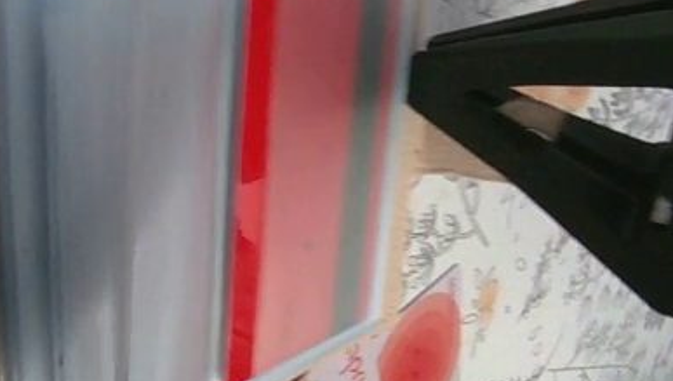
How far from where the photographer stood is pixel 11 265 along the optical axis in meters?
0.089

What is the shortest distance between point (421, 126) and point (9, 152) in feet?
0.434

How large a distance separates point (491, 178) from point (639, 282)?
77 millimetres

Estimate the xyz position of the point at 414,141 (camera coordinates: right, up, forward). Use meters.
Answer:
(0.019, 0.013, 0.204)

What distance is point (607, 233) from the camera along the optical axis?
6.96 inches

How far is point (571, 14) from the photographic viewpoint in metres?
0.176

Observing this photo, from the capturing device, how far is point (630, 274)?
6.91 inches

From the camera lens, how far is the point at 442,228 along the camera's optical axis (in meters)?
0.240

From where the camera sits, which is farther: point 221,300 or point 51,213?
point 221,300

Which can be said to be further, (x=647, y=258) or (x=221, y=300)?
(x=647, y=258)

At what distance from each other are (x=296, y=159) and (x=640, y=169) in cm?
8.6

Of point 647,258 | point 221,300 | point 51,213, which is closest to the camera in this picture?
point 51,213

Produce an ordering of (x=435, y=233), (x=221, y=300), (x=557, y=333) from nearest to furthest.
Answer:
(x=221, y=300) < (x=435, y=233) < (x=557, y=333)

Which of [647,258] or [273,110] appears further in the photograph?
[647,258]

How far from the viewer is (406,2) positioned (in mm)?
182

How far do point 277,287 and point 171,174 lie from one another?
0.158 feet

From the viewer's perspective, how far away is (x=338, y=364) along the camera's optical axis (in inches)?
8.24

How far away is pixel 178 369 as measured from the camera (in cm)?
14.0

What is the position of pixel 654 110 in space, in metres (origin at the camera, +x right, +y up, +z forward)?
(0.143, 0.037, 0.373)

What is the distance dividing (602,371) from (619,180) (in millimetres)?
258

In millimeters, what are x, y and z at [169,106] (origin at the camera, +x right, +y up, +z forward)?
(-27, 14, 119)

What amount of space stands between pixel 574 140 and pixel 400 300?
69 mm

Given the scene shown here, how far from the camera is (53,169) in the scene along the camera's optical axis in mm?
93
